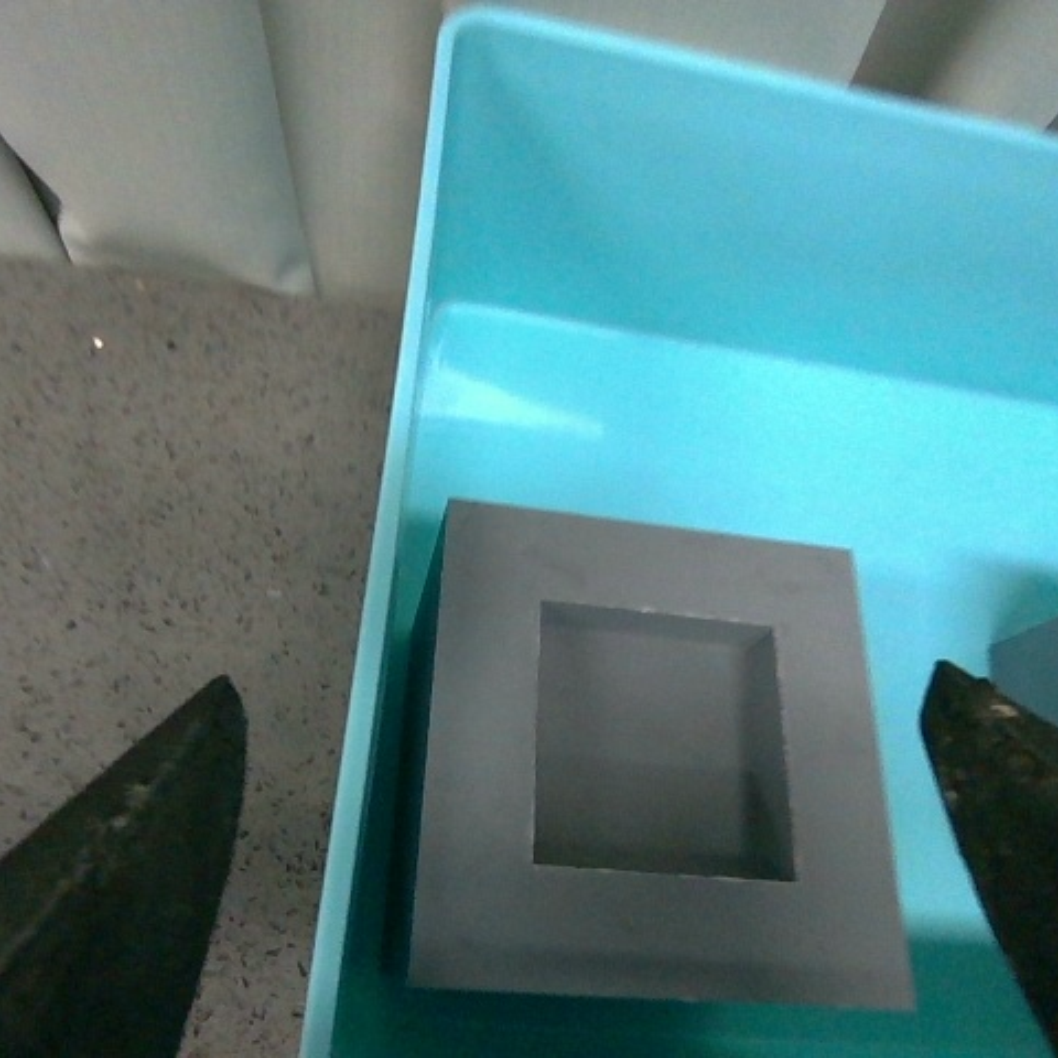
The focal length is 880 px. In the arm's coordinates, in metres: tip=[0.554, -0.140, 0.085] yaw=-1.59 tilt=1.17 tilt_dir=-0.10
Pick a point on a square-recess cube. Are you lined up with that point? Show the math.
Square-recess cube: pixel (655, 816)
Going straight down, the gripper lands at: (477, 855)
Gap right in the image ~ 0.035 m
Gap up in the image ~ 0.011 m
Image right, in the arm's axes = (cos(yaw), sin(yaw)) = (cos(-1.59), sin(-1.59)) = (-0.019, -1.000)
Image up, in the arm's axes = (-sin(yaw), cos(yaw)) = (1.000, -0.019)
Move = gap right * image right + gap up * image up = 0.035 * (-0.019, -1.000) + 0.011 * (1.000, -0.019) = (0.010, -0.035) m
New position = tip + move = (0.554, -0.140) + (0.010, -0.035) = (0.564, -0.175) m
Distance to move = sqrt(0.010**2 + (-0.035)**2) = 0.036 m
Lined up (within 0.02 m)? 0.036 >= 0.02, so no
